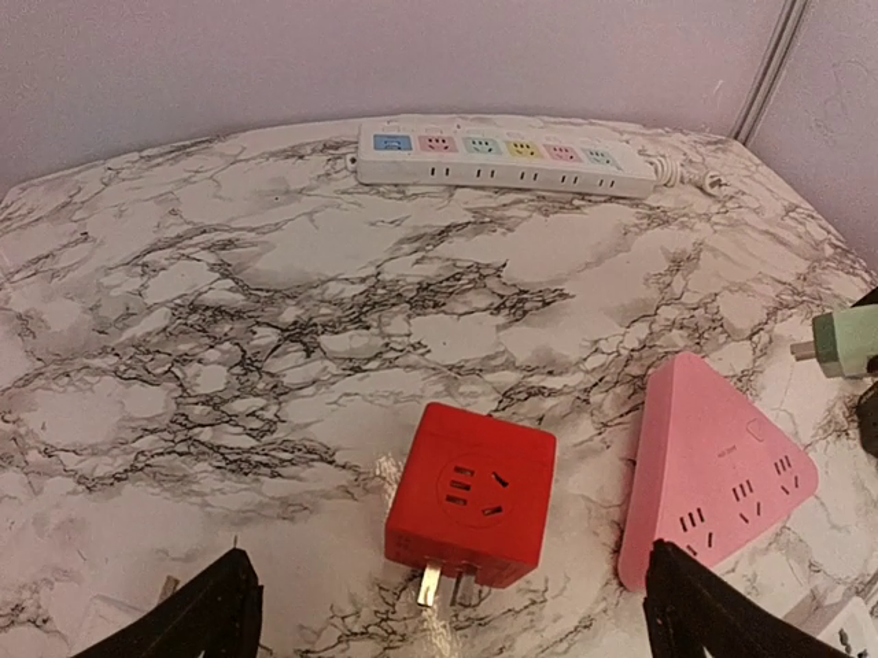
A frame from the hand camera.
If a bug swapped left and right in a detector, which object would it wrongly call the right one, the long power strip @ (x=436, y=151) or the pink triangular socket block @ (x=720, y=473)?
=> the long power strip
Taking leftward in the camera view as positive, is the sideways position of the pink triangular socket block @ (x=720, y=473) minus that of the gripper negative or positive?
=> negative
Imagine walking toward the camera from a point far beyond both objects along its line of sight. Which would you reach second, the red cube adapter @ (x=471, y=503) or the long power strip?
=> the red cube adapter
Scrolling through this picture from its upper end, which of the long power strip or the red cube adapter do you come across first?
=> the long power strip
By the rule that equal-sized things look smaller with distance, which of two equal-sized objects at these positions would seem smallest, the pink triangular socket block @ (x=720, y=473) or the long power strip?
=> the long power strip
